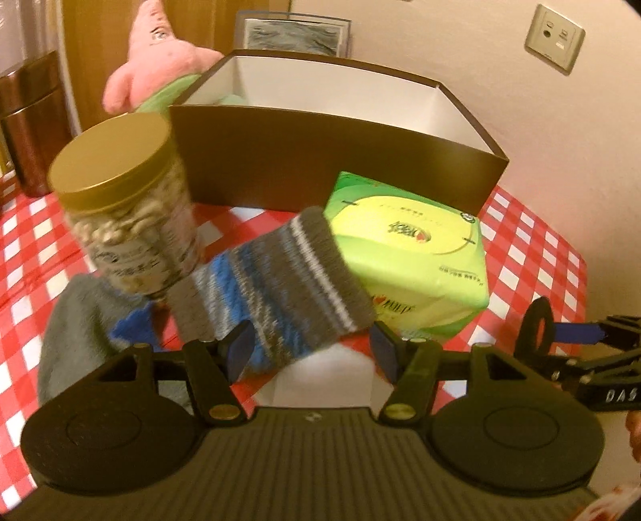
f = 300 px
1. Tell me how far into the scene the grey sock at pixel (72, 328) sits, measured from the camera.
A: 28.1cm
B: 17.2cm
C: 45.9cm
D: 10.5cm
B
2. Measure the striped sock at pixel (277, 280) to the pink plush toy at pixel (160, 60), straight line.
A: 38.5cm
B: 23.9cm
A
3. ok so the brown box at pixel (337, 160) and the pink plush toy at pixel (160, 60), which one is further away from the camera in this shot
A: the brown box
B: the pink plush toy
B
